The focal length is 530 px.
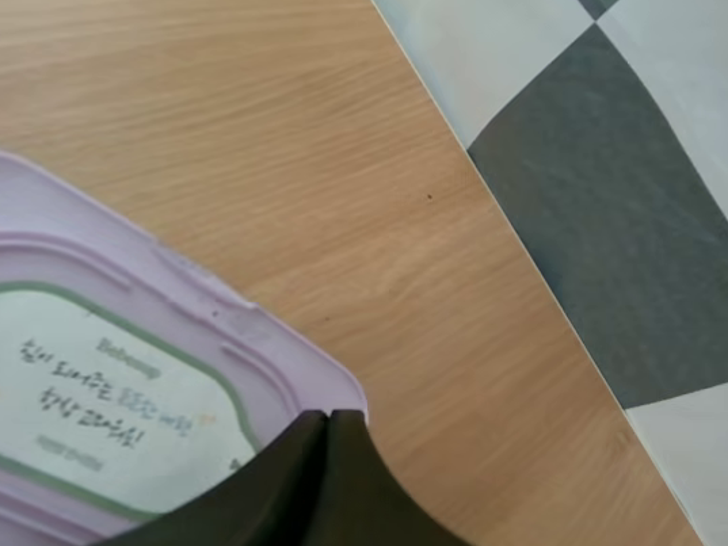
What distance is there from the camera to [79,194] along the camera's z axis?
0.200 m

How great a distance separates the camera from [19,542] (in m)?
0.153

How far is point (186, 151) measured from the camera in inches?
8.85

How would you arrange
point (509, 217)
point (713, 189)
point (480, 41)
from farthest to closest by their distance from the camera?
point (509, 217) > point (480, 41) > point (713, 189)

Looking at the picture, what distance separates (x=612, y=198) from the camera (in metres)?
0.220

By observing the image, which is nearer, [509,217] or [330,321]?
[330,321]

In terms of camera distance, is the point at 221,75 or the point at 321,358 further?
the point at 221,75

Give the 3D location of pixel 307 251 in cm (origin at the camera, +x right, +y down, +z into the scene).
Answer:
(-2.4, -0.9, 22.7)

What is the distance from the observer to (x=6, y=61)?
21.1 cm

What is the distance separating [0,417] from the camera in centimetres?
16.4

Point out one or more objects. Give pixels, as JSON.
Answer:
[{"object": "lid", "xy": [106, 374]}]

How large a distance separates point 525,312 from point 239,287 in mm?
137

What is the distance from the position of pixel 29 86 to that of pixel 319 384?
0.528 feet

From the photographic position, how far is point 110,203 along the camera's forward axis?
0.668ft

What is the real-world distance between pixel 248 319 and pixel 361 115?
12.4 cm

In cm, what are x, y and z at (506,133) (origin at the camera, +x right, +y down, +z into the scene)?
(6.9, -6.7, 25.1)

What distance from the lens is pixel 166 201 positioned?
8.37 inches

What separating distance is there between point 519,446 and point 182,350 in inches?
5.79
